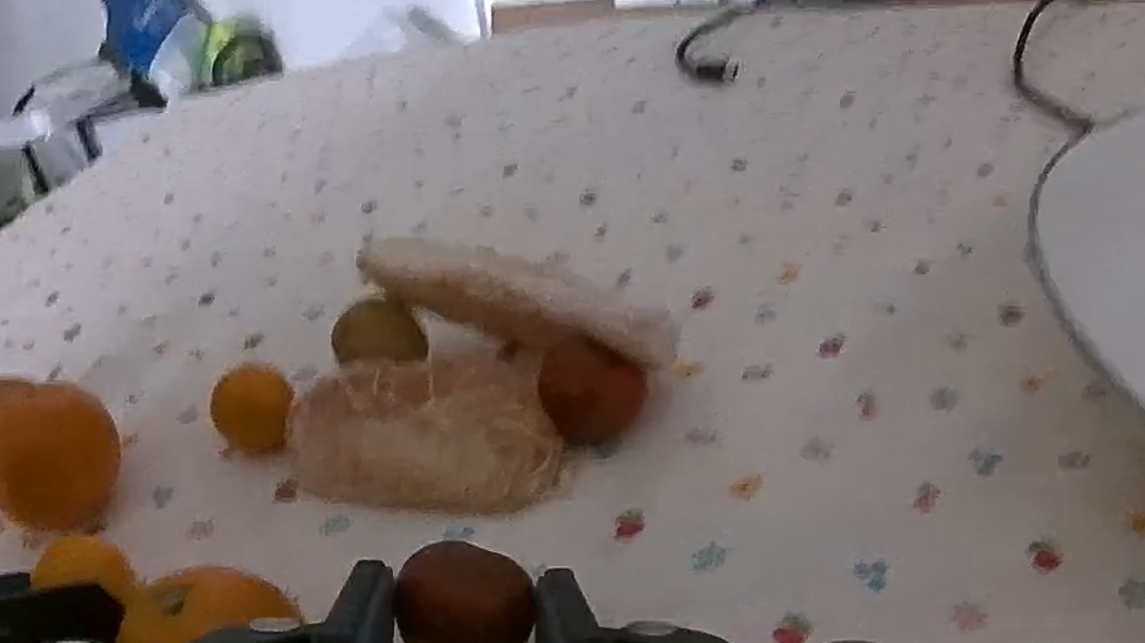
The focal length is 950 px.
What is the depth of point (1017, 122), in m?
0.312
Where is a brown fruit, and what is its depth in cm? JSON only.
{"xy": [460, 599], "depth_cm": 13.6}
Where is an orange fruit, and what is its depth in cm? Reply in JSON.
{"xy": [251, 400], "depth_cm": 24.6}
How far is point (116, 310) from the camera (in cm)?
35.1
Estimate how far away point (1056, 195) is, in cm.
19.9
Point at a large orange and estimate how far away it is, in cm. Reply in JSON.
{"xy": [188, 605], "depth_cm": 16.2}
